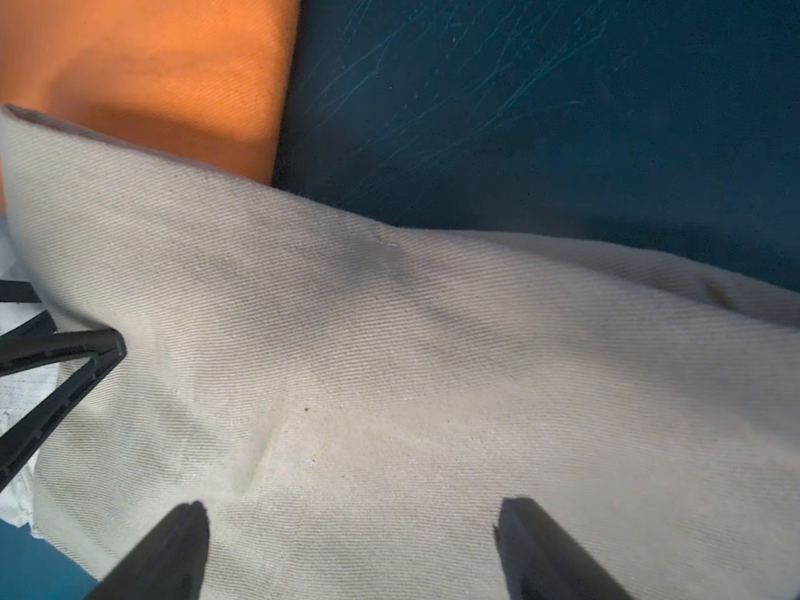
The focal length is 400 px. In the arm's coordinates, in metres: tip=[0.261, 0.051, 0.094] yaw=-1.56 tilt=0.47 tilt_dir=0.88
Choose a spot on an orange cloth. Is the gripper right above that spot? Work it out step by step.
Orange cloth: at (149, 54)
Going straight down, the gripper lands at: (418, 425)
Gap right in the image ≈ -0.121 m
Gap up in the image ≈ 0.139 m
Image right, in the arm's axes = (cos(yaw), sin(yaw)) = (cos(-1.56), sin(-1.56)) = (0.011, -1.000)
Image up, in the arm's axes = (-sin(yaw), cos(yaw)) = (1.000, 0.011)
Move = gap right * image right + gap up * image up = -0.121 * (0.011, -1.000) + 0.139 * (1.000, 0.011) = (0.138, 0.123) m
Goal = tip + move = (0.261, 0.051) + (0.138, 0.123) = (0.399, 0.174) m
Distance to move = sqrt(0.138^2 + 0.123^2) = 0.185 m
Lined up (within 0.02 m)? 0.185 >= 0.02, so no
